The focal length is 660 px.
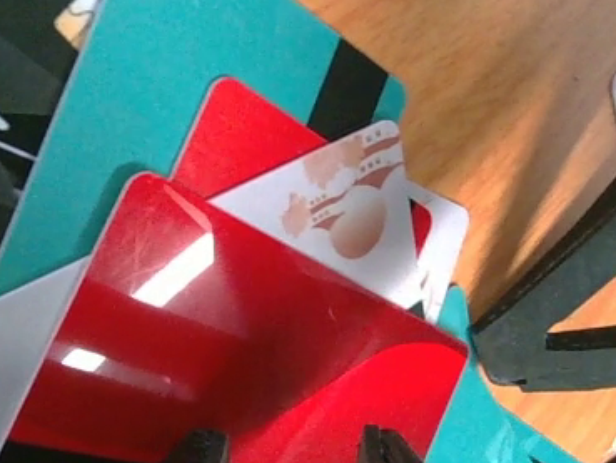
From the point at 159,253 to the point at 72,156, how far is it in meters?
0.017

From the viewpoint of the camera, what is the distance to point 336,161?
105 millimetres

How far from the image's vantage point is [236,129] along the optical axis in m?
0.092

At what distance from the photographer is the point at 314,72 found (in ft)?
0.327

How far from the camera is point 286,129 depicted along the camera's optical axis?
0.320 feet

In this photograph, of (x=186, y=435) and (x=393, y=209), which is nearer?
(x=186, y=435)

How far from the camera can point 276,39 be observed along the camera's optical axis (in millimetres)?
94

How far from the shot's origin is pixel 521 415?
0.166 metres

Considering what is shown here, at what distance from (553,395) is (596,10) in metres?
0.097

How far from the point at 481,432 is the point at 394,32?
0.311 feet

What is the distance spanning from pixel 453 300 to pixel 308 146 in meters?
0.053

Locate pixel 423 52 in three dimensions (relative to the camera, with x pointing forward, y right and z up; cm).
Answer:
(11.5, 2.0, 3.1)

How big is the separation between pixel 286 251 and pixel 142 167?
0.027 m

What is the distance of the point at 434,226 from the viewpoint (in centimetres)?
12.6

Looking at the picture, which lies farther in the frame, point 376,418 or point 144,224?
point 376,418

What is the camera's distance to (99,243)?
0.082m

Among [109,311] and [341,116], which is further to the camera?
[341,116]

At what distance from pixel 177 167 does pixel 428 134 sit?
0.172 feet

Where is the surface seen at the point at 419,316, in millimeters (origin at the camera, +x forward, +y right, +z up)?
(126, 21, -16)

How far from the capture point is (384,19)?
108mm

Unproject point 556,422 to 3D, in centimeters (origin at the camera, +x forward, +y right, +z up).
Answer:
(18.0, 6.8, -5.2)
